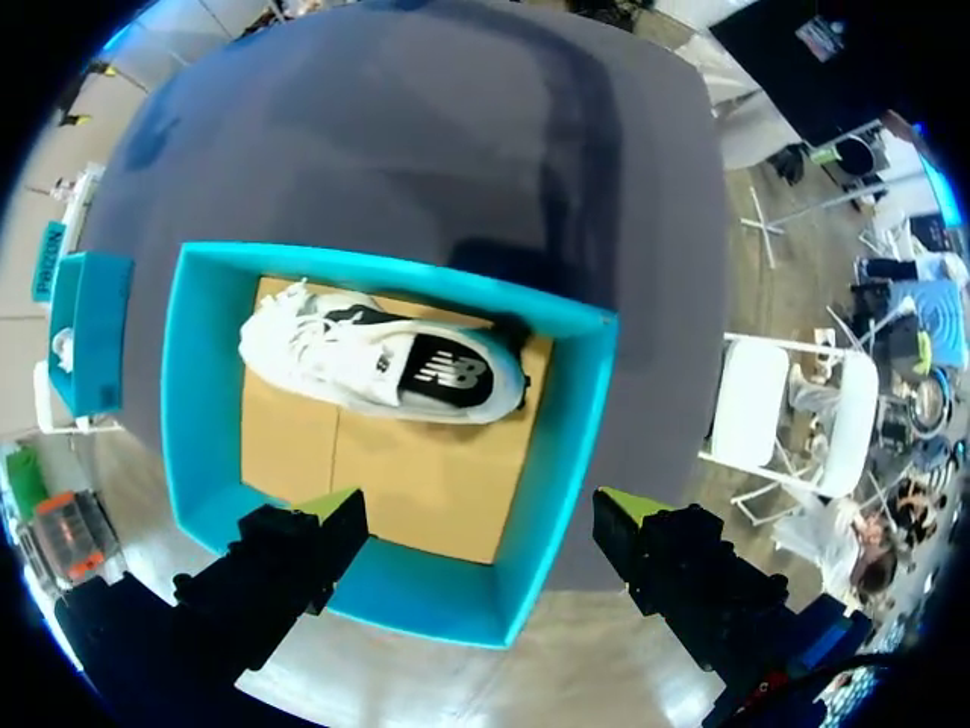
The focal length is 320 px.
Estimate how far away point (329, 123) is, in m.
0.306
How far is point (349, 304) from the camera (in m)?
0.283
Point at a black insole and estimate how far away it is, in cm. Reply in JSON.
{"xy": [446, 372], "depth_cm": 28.5}
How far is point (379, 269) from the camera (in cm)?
19.0
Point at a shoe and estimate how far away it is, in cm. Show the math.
Location: (328, 348)
Endpoints: (368, 413), (396, 315)
Apparent span = √((396 - 368)² + (413 - 315)²) = 102 px
Physical span ≈ 7.5 cm
Distance = focal length × physical span / apparent span = 320 × 7.5 / 102 = 23.5 cm
